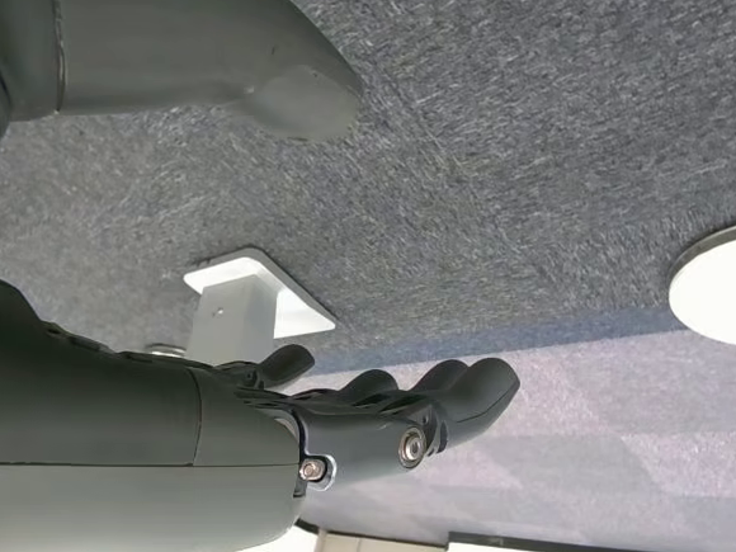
Please tell me whether the spot at (709, 317) or the spot at (517, 335) is farther from the camera. the spot at (517, 335)
Who's farther from the camera here, the spot at (432, 538) or the spot at (440, 279)? Probably the spot at (432, 538).
which of the spot at (656, 486) and the spot at (415, 486) does the camera see from farther away The more distant is the spot at (415, 486).
distance the spot at (709, 317) and the spot at (440, 279) Straight line: 1.8 ft.
Range to the spot at (32, 201)? 4.6 ft, roughly.
The spot at (32, 201) to the spot at (517, 335), how far? Roughly 4.3 ft in a straight line.
